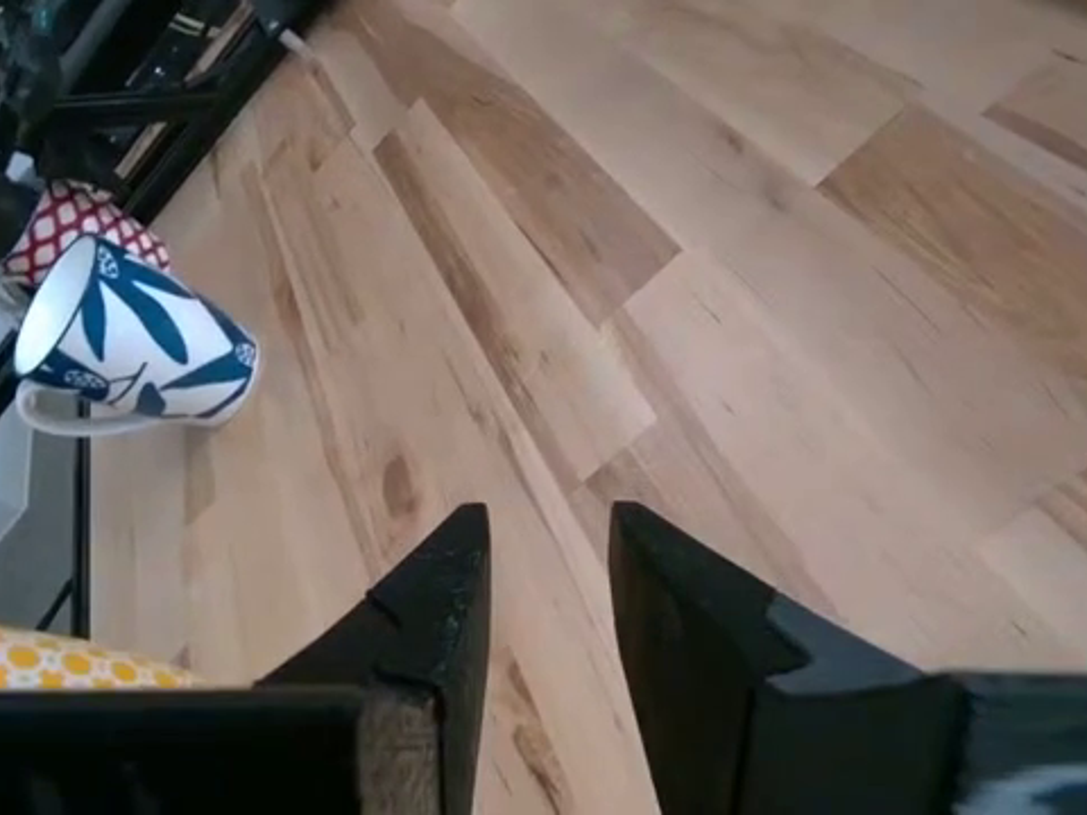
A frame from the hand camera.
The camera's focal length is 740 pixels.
Q: narrower than 6 cm, the blue-leaf mug?
A: no
Q: Along the viewing direction, how far away is the blue-leaf mug? Answer in centimetres. No need to be exact. Tell me briefly.
A: Close to 37 cm.
